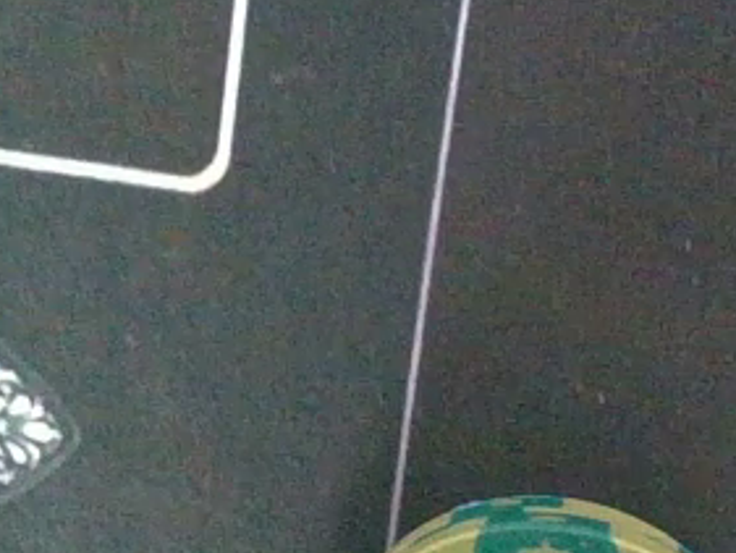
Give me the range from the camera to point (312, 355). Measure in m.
approximately 0.100m
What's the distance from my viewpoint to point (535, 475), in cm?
approximately 10.0cm
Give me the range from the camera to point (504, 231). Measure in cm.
approximately 9.7cm
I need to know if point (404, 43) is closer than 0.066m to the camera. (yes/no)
no
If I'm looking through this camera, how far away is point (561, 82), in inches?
approximately 3.7in
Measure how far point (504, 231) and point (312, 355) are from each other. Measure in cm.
approximately 2.2cm
